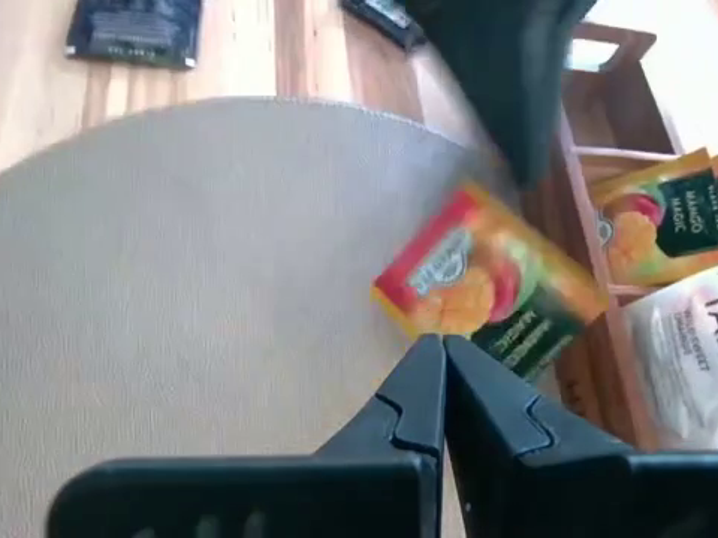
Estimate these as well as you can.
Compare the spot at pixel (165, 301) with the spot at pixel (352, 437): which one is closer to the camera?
Comparing the spot at pixel (165, 301) and the spot at pixel (352, 437), the smaller distance from the camera belongs to the spot at pixel (352, 437).
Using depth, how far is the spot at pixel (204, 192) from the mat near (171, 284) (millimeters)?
Measured in 3D, the distance from the spot at pixel (204, 192) to the mat near (171, 284) is 52 millimetres.
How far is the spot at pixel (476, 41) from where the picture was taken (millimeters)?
From where the picture was taken, the spot at pixel (476, 41) is about 160 millimetres away.
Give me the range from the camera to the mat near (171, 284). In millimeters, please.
The mat near (171, 284) is at a depth of 232 millimetres.
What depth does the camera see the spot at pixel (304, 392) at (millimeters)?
Measured from the camera, the spot at pixel (304, 392) is 221 millimetres away.
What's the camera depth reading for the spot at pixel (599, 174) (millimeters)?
The range from the camera to the spot at pixel (599, 174) is 248 millimetres.
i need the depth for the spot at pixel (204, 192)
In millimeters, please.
In this image, the depth of the spot at pixel (204, 192) is roughly 254 millimetres.
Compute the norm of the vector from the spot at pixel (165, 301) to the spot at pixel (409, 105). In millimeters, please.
The spot at pixel (165, 301) and the spot at pixel (409, 105) are 179 millimetres apart.
